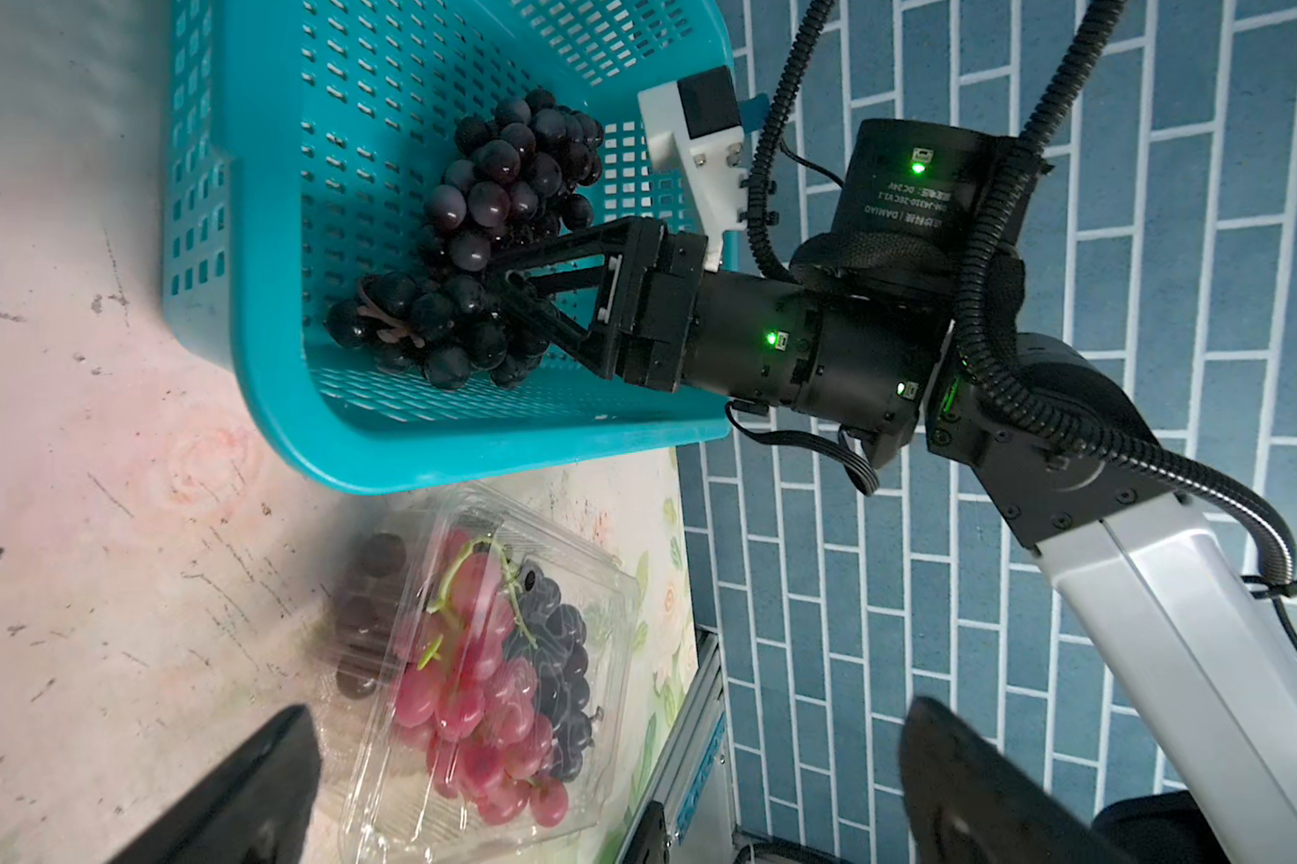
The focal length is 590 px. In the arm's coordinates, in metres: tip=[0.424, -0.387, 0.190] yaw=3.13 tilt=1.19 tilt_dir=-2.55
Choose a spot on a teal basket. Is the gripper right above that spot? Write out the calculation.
Teal basket: pixel (240, 171)
Where the gripper would land: (74, 584)
Gap right in the image: about -0.022 m (as if seen from straight overhead; perspective puts the point's pixel right of the landing spot)
Gap up in the image: about 0.087 m
Image right, in the arm's axes = (cos(yaw), sin(yaw)) = (cos(3.13), sin(3.13)) = (-1.000, 0.012)
Image up, in the arm's axes = (-sin(yaw), cos(yaw)) = (-0.012, -1.000)
Move = gap right * image right + gap up * image up = -0.022 * (-1.000, 0.012) + 0.087 * (-0.012, -1.000) = (0.021, -0.087) m
Target = tip + move = (0.424, -0.387) + (0.021, -0.087) = (0.445, -0.474) m
Length of the move = sqrt(0.021^2 + (-0.087)^2) = 0.089 m
Lined up (within 0.02 m)? 0.089 >= 0.02, so no
